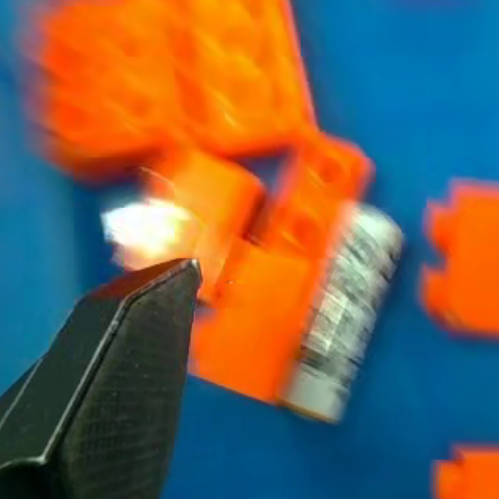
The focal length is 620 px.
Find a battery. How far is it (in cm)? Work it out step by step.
Position in the image: (369, 241)
Opposite edges: (308, 416), (380, 213)
Apparent size = √((380 − 308)² + (416 − 213)²) = 215 px
Physical size ≈ 4.6 cm
Depth = focal length × physical size / apparent size = 620 × 4.6 / 215 = 13.3 cm
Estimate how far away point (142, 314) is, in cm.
7.7
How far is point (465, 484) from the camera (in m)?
0.119
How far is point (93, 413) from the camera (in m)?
0.063
